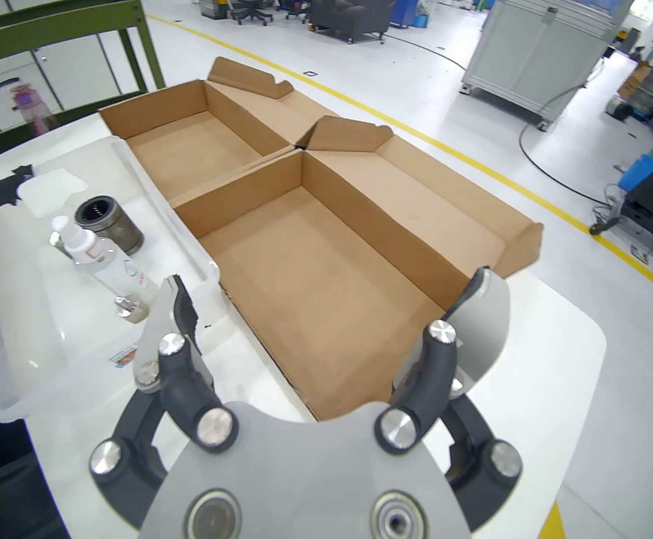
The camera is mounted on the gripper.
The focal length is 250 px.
Prompt: How far from the camera would you say the point at <362, 280> is?
Response: 343 millimetres.

Prompt: Is the sleeve at <109, 221> at less than 600 millimetres from the camera? (yes/no)
Response: Yes.

Prompt: How far does the camera sit from the bottle at <109, 265>?
Response: 226 millimetres.

Prompt: What distance separates the point at <180, 189> from the camera?
Response: 400 millimetres.

